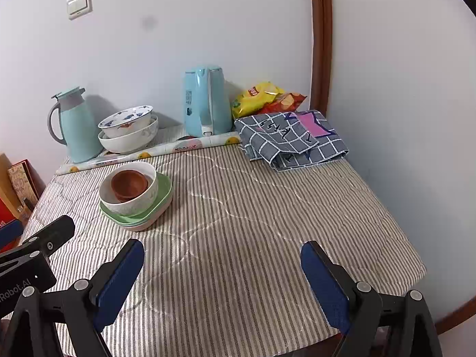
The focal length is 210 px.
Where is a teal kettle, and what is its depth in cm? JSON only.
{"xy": [207, 102], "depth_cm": 48.1}
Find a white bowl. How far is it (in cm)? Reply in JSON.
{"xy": [132, 203], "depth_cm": 32.8}
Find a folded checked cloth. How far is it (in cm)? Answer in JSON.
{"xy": [290, 140], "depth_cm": 50.9}
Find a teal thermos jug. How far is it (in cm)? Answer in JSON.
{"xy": [74, 126], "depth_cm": 49.9}
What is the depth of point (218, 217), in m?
0.38
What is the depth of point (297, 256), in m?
0.31
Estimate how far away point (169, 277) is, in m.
0.29
